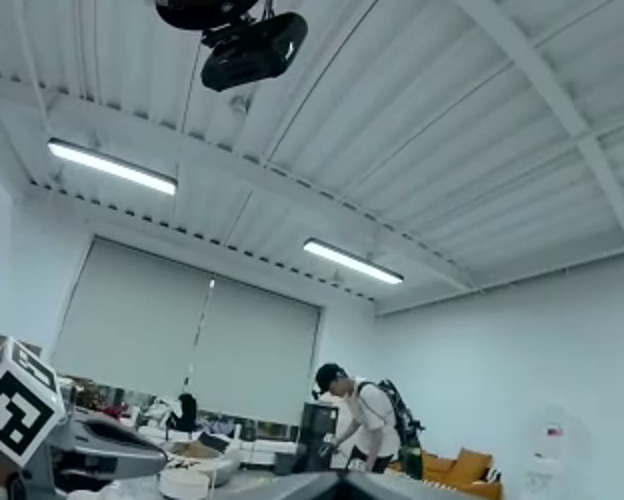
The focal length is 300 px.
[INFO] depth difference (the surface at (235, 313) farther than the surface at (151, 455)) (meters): 3.89
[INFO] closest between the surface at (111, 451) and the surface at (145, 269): surface at (111, 451)
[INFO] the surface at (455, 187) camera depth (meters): 2.25
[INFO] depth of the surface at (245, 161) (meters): 2.50
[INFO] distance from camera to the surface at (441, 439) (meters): 2.82
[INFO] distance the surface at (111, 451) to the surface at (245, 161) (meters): 2.49
